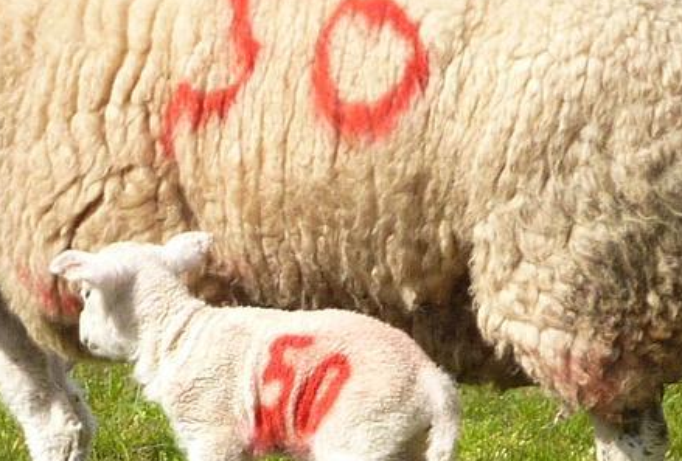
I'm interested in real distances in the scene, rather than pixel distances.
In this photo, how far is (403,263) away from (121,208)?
2.50 ft

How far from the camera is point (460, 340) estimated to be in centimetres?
507

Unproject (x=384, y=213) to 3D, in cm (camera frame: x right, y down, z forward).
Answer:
(10, -4, 489)

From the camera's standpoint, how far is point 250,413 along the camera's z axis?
15.5 feet

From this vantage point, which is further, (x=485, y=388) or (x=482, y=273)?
(x=485, y=388)

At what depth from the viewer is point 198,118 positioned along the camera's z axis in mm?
5118

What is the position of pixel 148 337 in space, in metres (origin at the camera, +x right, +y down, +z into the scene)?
(-0.46, 0.25, 4.88)

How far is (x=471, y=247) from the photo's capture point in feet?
15.9

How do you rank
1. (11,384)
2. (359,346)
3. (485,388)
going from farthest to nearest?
(485,388), (11,384), (359,346)

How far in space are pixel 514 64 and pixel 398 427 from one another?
88 centimetres

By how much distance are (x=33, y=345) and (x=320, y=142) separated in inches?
46.1

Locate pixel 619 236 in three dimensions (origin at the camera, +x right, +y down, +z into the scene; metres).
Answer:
(0.62, 0.01, 4.64)

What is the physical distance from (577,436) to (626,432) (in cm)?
167

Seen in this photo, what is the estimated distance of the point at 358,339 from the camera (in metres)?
4.61

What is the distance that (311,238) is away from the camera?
500 centimetres

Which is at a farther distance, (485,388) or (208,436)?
(485,388)

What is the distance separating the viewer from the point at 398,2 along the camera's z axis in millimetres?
4917

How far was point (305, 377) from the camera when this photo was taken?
15.1 ft

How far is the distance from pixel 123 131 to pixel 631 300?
138cm

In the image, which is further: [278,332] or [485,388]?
[485,388]

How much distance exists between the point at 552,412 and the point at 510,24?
2283 millimetres

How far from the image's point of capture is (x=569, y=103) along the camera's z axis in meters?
4.67

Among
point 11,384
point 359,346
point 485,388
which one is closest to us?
point 359,346
